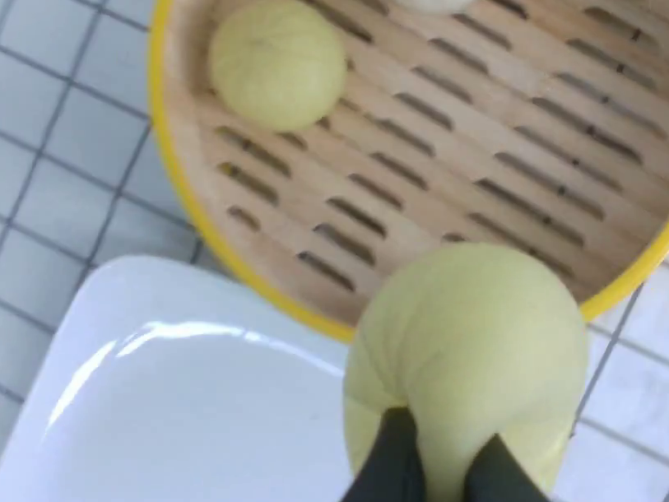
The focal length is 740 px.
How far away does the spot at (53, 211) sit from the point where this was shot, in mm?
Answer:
about 390 mm
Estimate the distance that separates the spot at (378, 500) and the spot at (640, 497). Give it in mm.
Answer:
about 268 mm
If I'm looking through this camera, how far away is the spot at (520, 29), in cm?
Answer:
about 31 cm
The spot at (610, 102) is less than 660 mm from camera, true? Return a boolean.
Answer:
true
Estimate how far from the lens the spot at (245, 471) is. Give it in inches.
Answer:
about 14 in
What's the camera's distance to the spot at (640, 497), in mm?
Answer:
about 309 mm
